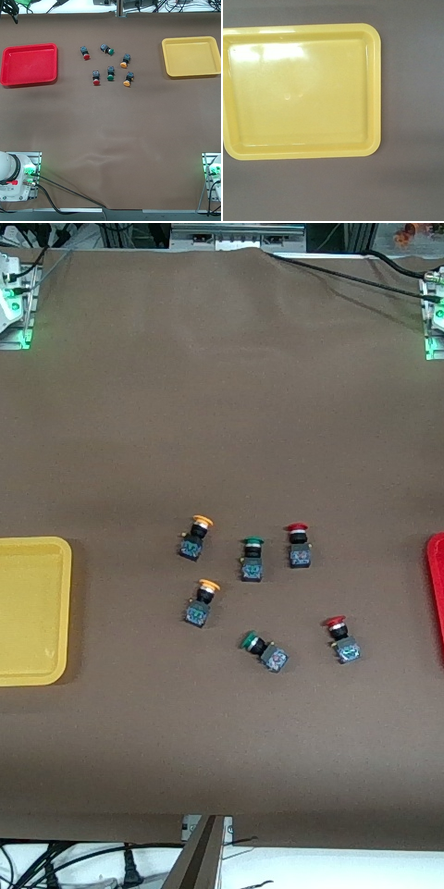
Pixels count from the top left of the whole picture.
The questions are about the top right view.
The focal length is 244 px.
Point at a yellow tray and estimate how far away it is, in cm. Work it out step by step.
Pixel: (296, 91)
Edge pixels: (294, 26), (299, 158)
Apparent size = sqrt((299 - 294)^2 + (158 - 26)^2) = 132 px
Real size: about 26.6 cm
Depth = focal length * real size / apparent size = 244 * 26.6 / 132 = 49.2 cm
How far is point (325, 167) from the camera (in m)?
0.560
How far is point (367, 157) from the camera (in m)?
0.555
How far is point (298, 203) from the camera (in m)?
0.581
